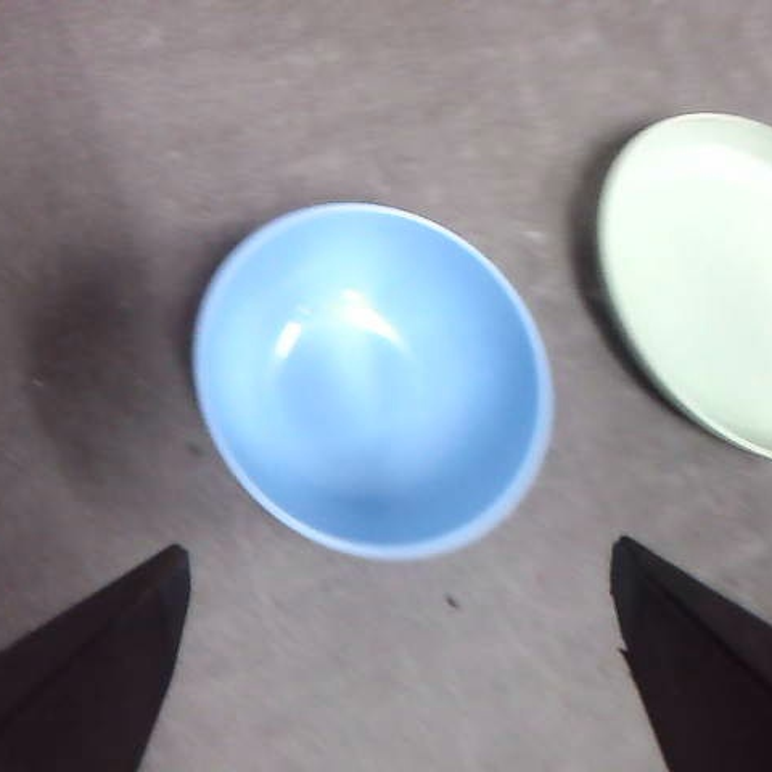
Input: What's the fingertip-to-target distance if the target is the bowl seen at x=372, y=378?
Output: Straight-line range from the fingertips to the bowl: 8.1 inches.
Input: In this wrist-cam shot, is the plate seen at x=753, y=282 on the left or the right side of the fingers?
Output: Relative to the end effector, the plate falls on the right.
Input: After going 30 inches forward, am I still short of the plate?
Output: No
